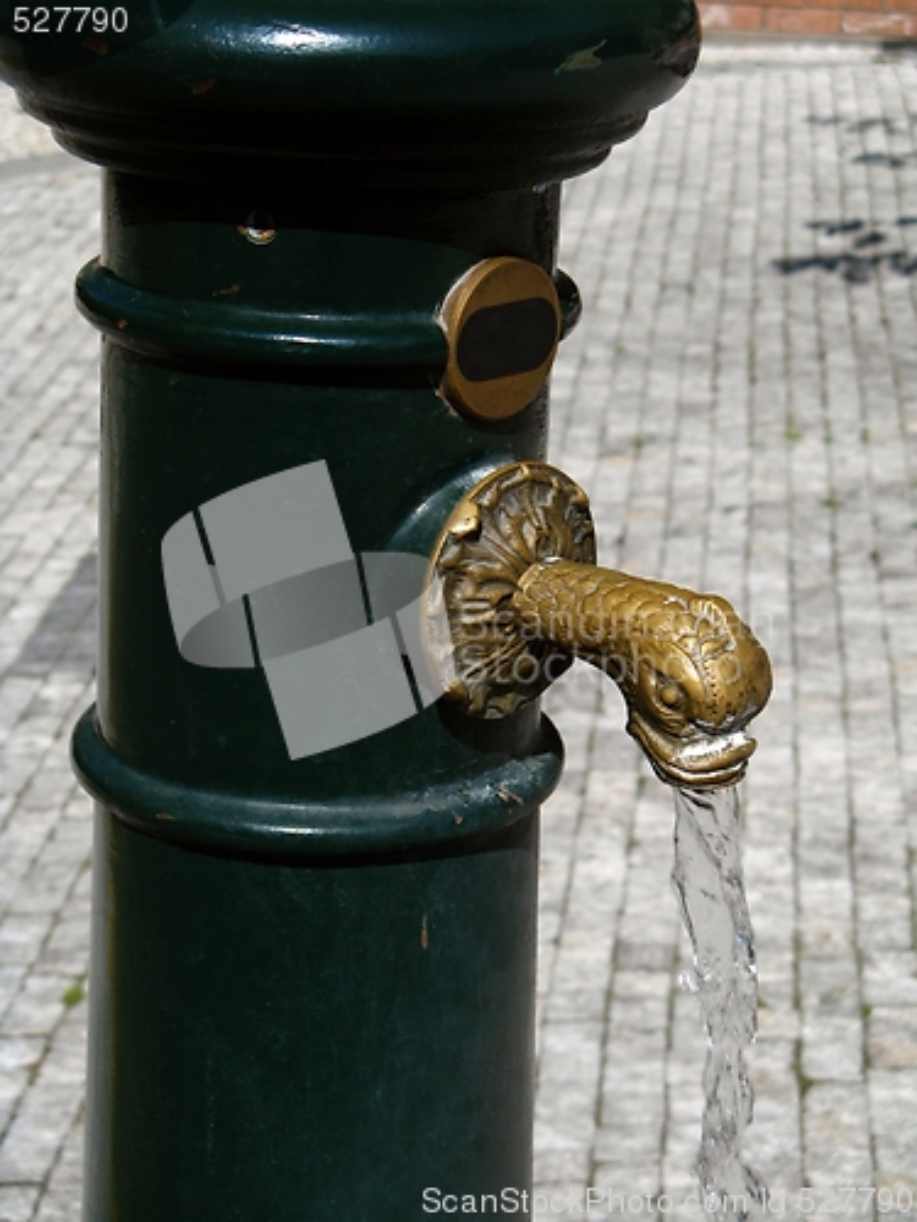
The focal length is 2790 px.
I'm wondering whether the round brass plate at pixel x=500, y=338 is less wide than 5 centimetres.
no
